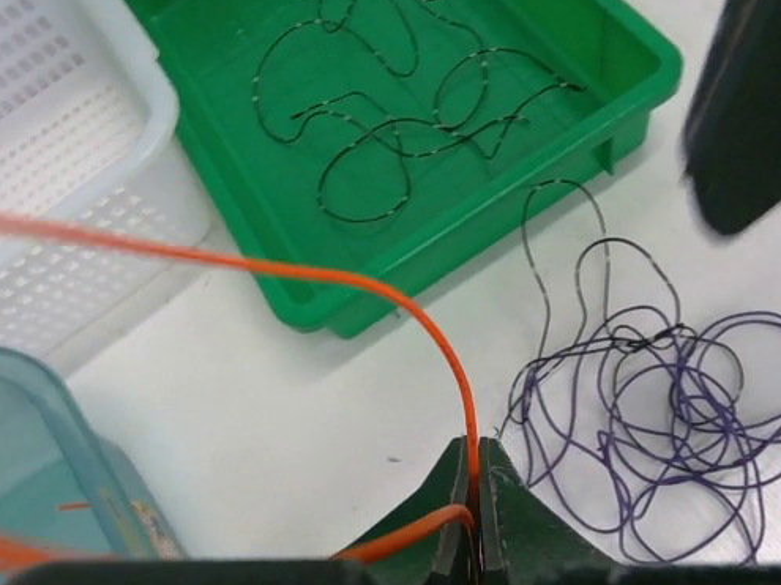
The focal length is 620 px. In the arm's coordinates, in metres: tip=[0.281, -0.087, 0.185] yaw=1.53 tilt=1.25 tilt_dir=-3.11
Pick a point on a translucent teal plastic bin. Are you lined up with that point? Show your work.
Translucent teal plastic bin: at (41, 462)
Spot straight below the gripper: (549, 535)
Gap right in the picture: about -0.306 m
Gap up in the picture: about 0.046 m
Picture right, in the arm's axes = (cos(yaw), sin(yaw)) = (cos(1.53), sin(1.53)) = (0.041, 0.999)
Picture up, in the arm's axes = (-sin(yaw), cos(yaw)) = (-0.999, 0.041)
Move = gap right * picture right + gap up * picture up = -0.306 * (0.041, 0.999) + 0.046 * (-0.999, 0.041) = (-0.059, -0.304) m
Goal = tip + move = (0.281, -0.087) + (-0.059, -0.304) = (0.222, -0.391) m
Length of the move = sqrt((-0.059)^2 + (-0.304)^2) = 0.310 m
Lined up (within 0.02 m)? 0.310 >= 0.02, so no
